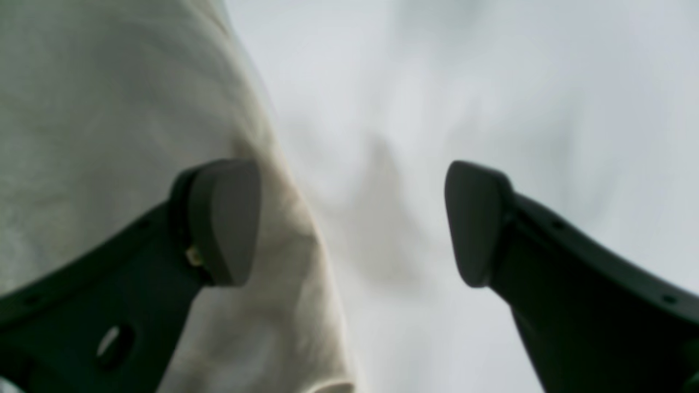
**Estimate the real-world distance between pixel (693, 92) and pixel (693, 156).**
~3.7 cm

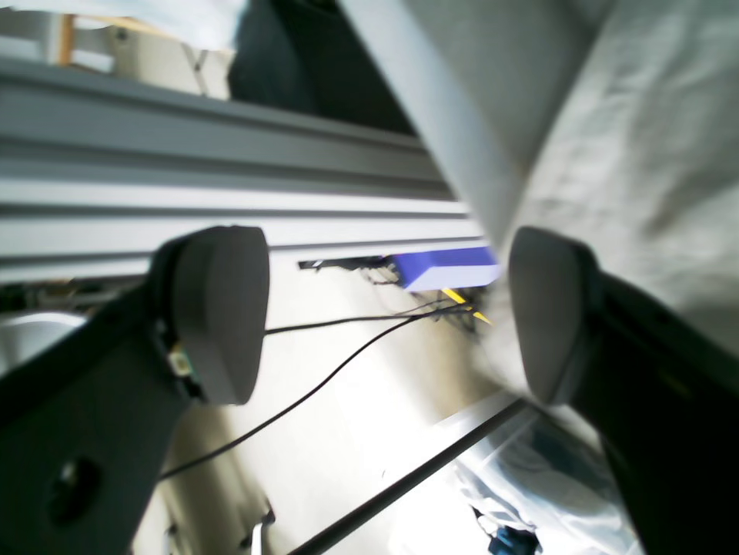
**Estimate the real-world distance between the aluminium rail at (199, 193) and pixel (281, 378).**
~169.0 cm

